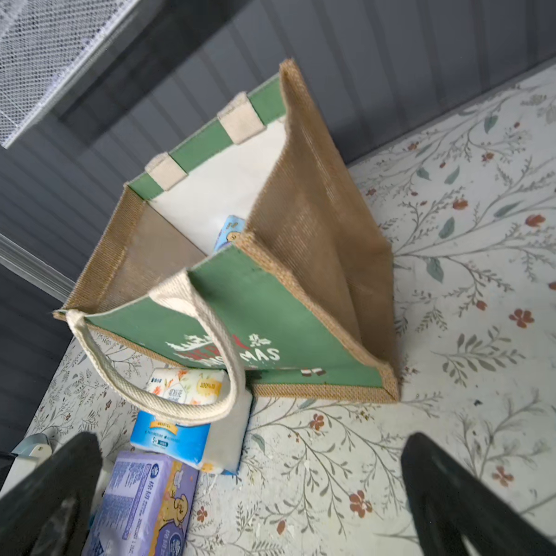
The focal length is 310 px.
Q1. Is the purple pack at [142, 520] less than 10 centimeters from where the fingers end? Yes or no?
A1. no

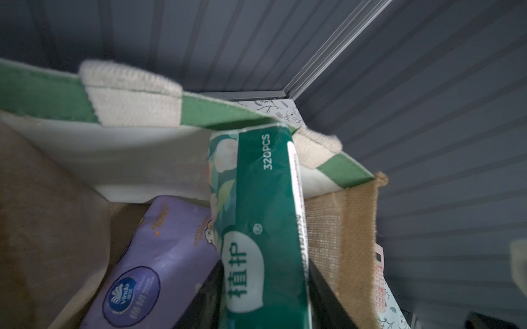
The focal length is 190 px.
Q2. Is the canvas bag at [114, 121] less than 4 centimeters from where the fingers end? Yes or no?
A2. no

